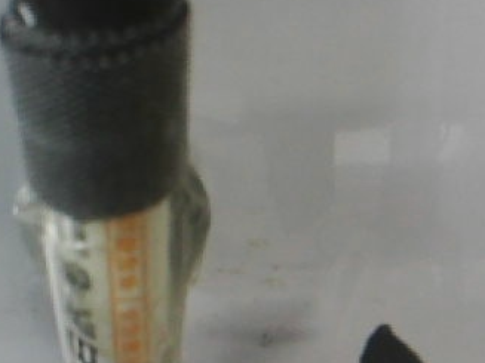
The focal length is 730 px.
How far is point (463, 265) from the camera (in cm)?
13.5
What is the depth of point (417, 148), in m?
0.115
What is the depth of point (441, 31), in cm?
10.0
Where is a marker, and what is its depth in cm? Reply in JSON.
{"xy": [111, 206], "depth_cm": 8.3}
